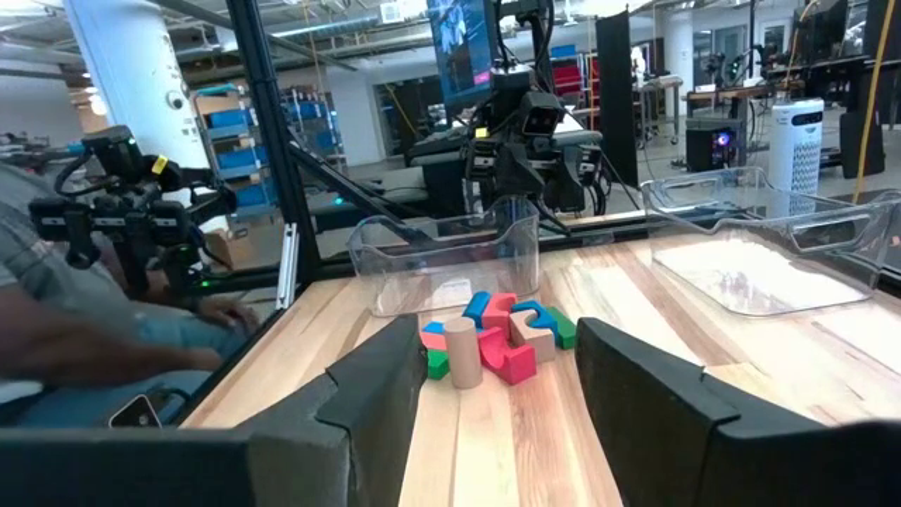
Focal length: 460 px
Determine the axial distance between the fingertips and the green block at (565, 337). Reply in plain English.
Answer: Roughly 30.0cm.
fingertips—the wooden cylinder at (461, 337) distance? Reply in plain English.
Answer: It measures 30.5cm.
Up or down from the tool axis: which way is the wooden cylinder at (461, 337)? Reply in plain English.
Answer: Shift down.
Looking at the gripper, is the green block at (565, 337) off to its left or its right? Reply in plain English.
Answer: The green block at (565, 337)? right.
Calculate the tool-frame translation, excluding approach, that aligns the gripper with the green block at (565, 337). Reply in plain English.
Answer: Shift 9.5cm right and 17.9cm down.
